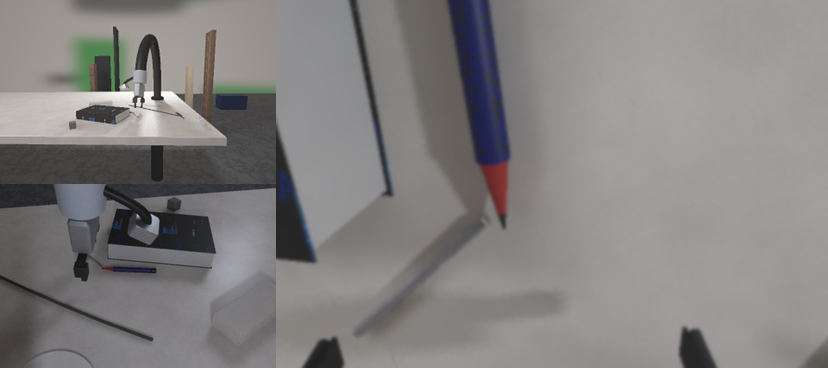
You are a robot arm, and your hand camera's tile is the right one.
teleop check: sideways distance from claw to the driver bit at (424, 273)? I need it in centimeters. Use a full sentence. The side offset from the fingertips to the driver bit at (424, 273) works out to 2.9 centimeters left.
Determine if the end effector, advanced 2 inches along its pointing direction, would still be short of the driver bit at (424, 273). No
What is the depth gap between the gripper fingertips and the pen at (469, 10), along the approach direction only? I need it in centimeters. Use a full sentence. Along where the gripper points, the separation between its tips and the pen at (469, 10) is 2.0 centimeters.
